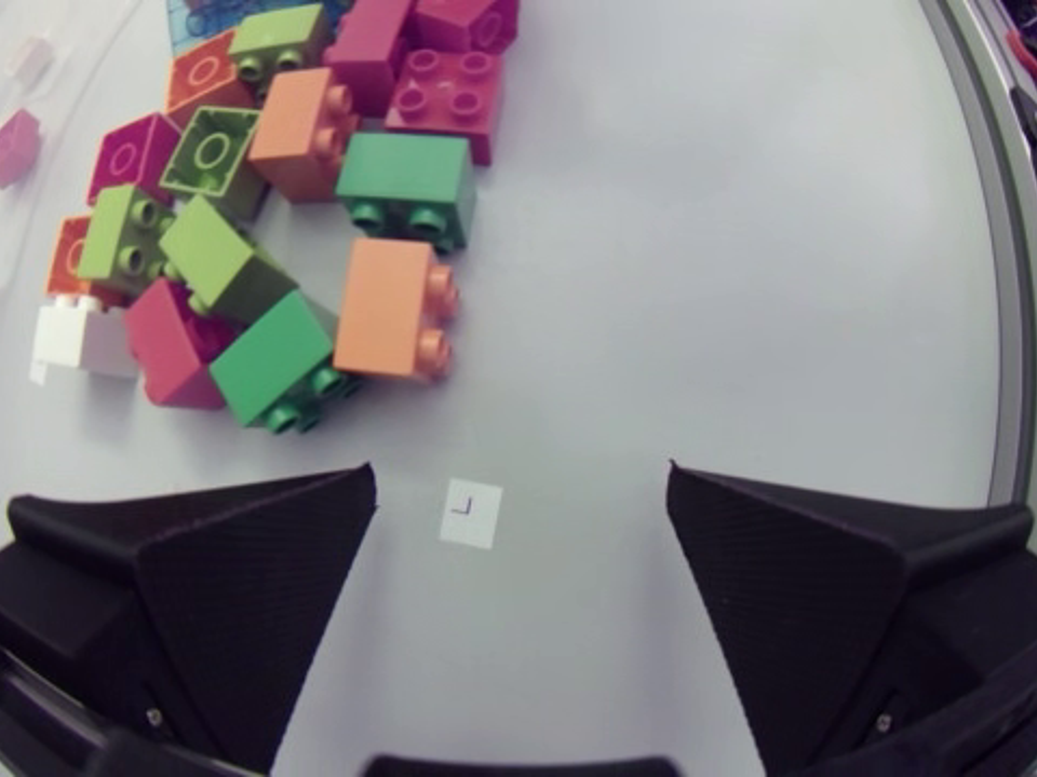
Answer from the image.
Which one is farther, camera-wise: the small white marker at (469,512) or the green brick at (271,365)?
small white marker
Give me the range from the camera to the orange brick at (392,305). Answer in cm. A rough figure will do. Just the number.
11
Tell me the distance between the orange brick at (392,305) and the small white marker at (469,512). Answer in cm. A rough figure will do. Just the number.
6
